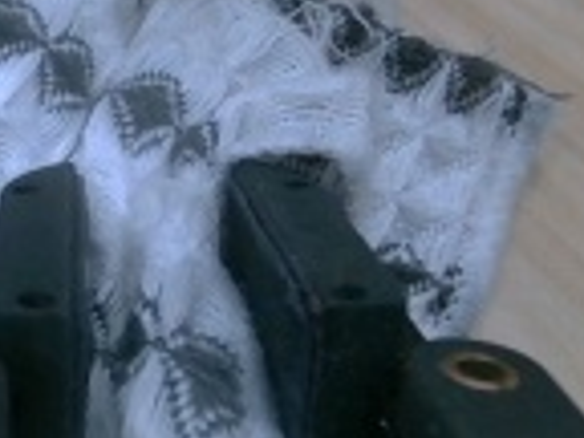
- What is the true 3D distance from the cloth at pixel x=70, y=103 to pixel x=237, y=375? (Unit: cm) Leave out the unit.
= 5.9
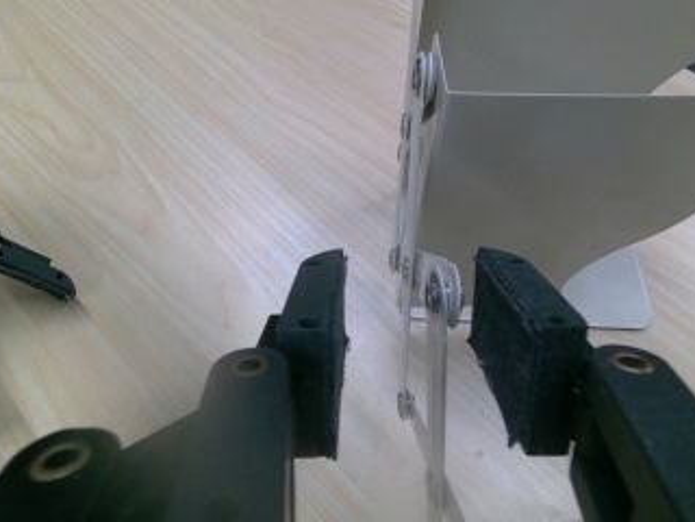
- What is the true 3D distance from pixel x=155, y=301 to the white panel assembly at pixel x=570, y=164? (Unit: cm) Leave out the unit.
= 21.7
